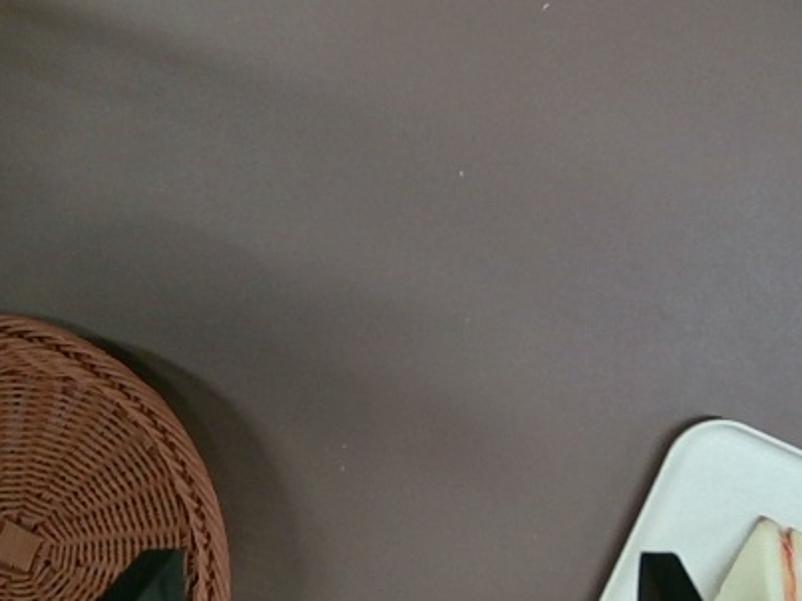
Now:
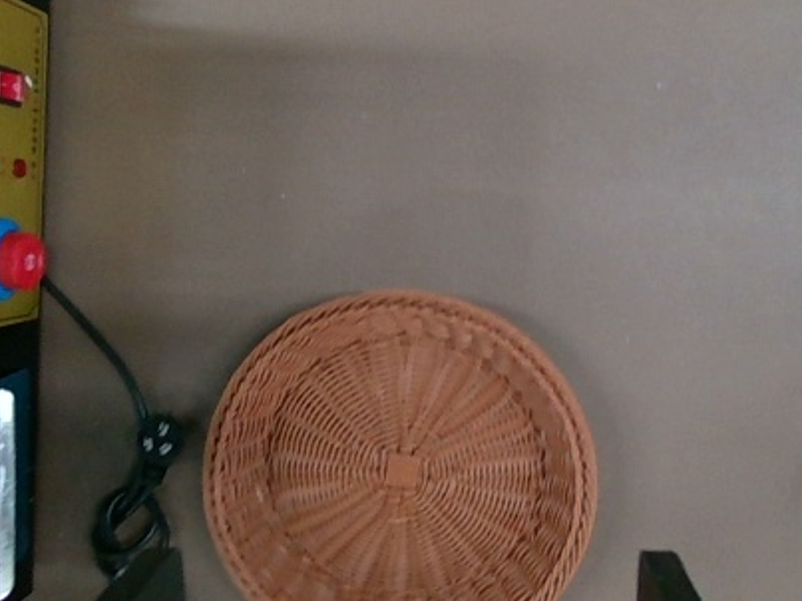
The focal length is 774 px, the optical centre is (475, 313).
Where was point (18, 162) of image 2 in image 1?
out of view
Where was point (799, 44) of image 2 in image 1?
[644, 173]
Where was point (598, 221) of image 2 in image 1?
[344, 314]
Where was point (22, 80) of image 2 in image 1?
out of view
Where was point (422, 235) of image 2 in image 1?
[134, 268]
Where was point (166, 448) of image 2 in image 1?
out of view
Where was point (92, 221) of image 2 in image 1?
out of view
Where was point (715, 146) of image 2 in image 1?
[511, 265]
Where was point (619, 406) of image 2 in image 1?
[311, 547]
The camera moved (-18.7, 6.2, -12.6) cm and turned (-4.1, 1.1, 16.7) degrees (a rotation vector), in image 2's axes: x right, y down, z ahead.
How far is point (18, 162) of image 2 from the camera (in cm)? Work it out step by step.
In image 1: out of view, so can't triangulate
Depth by eye ≈ 55.4 cm
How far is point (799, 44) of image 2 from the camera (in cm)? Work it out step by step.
In image 1: (644, 173)
Lens distortion: small
With the camera's turn undone = (644, 173) rotated by (4.1, -1.1, -16.7) degrees = (576, 75)
Disparity in x = 576 - 799 = -223 px
Pixels from centre = 576 - 475 = 101 px
Depth = (focal length × move right - pixels from centre × move ahead) / disparity = (774 × (-18.7) - 101 × (-12.6)) / (-223) = (-14473.8 - (-1272.6)) / (-223) = -13201.2 / (-223) = 59.2 cm
